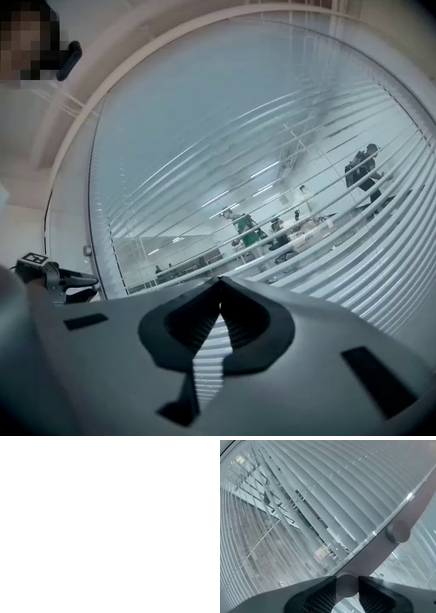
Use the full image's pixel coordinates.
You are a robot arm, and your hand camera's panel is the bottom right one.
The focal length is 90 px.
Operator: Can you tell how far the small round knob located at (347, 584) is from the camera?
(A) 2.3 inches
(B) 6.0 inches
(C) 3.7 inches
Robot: (C) 3.7 inches
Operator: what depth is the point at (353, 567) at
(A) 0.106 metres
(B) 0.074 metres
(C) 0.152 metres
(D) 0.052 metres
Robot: (A) 0.106 metres
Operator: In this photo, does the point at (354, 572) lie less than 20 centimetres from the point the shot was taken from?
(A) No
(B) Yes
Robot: (B) Yes
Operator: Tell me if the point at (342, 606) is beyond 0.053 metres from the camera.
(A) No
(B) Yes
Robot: (B) Yes
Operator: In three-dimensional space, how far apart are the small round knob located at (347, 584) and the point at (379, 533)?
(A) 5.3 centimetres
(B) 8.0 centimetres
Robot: (B) 8.0 centimetres
